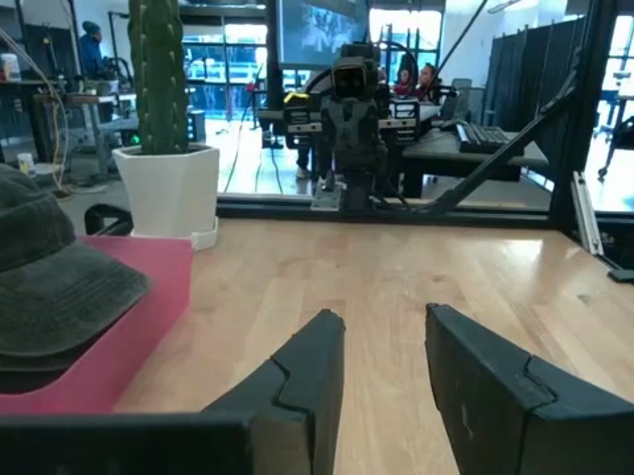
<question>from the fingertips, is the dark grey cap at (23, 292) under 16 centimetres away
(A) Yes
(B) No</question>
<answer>(B) No</answer>
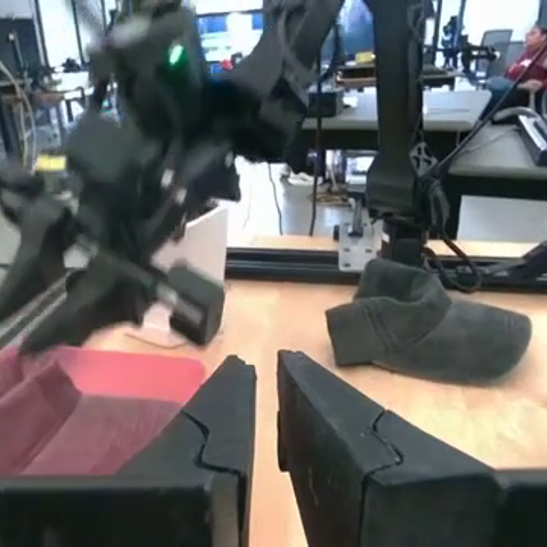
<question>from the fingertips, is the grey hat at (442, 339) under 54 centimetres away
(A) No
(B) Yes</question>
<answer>(B) Yes</answer>
